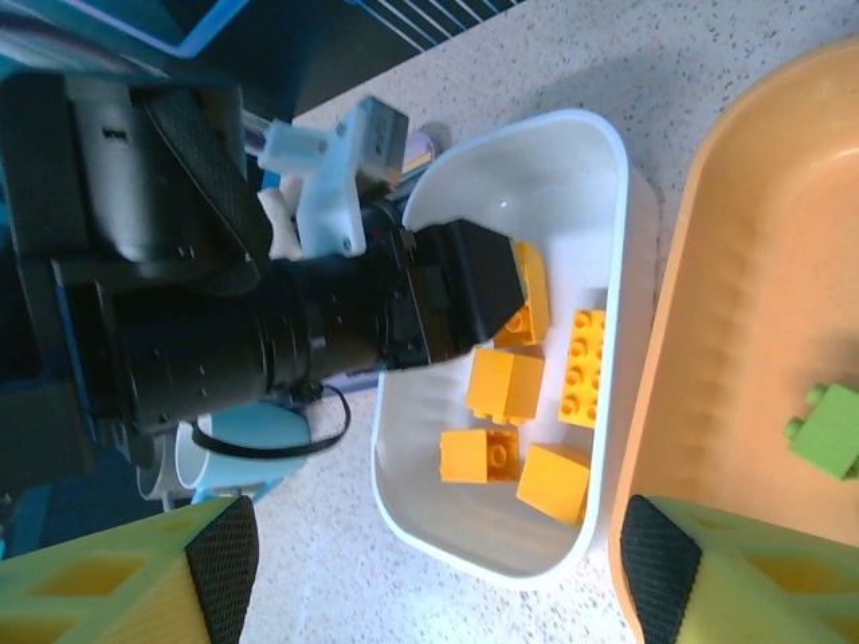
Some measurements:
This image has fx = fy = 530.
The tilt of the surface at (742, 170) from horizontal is 82°.
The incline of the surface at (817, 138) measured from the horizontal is 78°.
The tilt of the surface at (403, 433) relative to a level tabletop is 84°.
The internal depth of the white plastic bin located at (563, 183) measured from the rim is 6.3 cm.
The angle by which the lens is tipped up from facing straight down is 48°.
